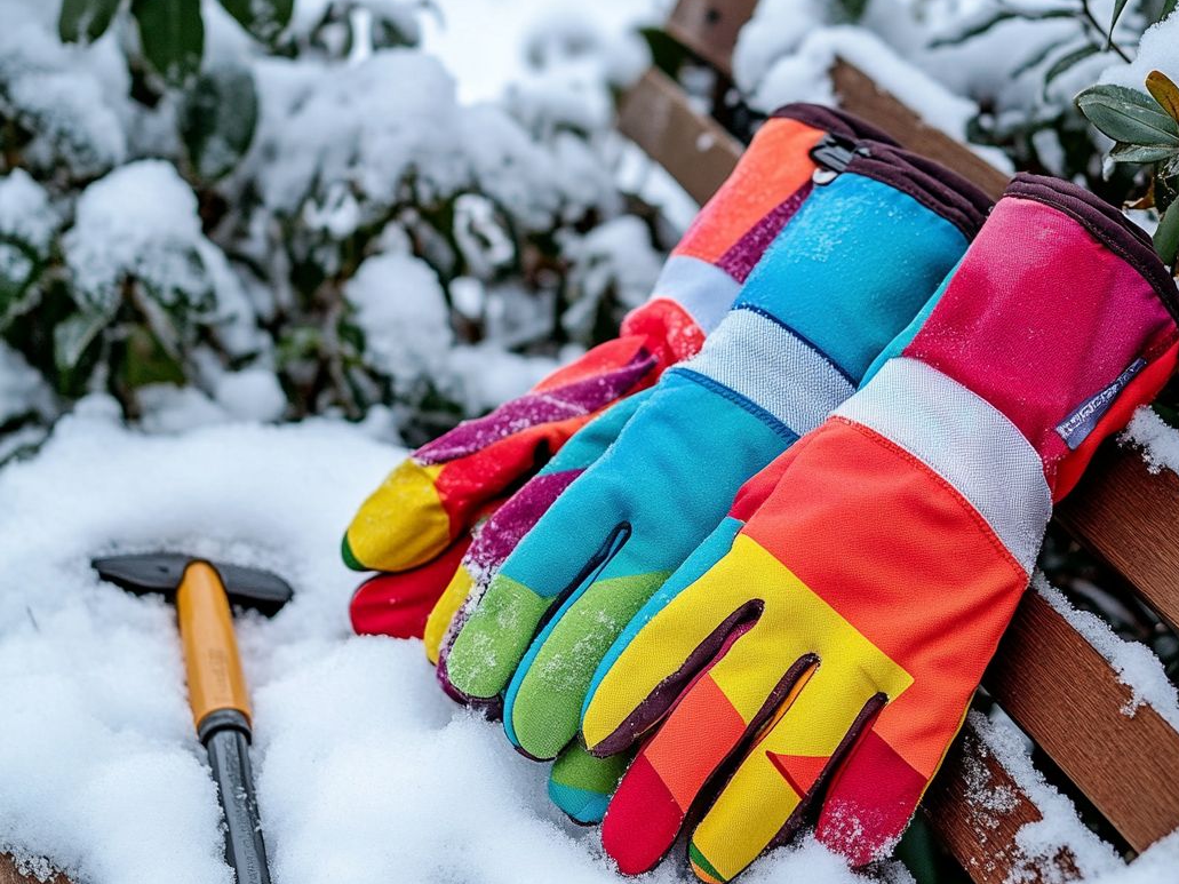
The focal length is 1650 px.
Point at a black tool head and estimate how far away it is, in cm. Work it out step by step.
Location: (174, 570)
Edges: (93, 563), (292, 594)
Size in pixels = √((292 - 93)² + (594 - 563)²) = 201 px
Real size ≈ 7.7 cm
Depth = focal length · real size / size in pixels = 1650 · 7.7 / 201 = 63.2 cm
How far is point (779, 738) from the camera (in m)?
0.503
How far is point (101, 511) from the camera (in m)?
0.661
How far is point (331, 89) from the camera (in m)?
0.855
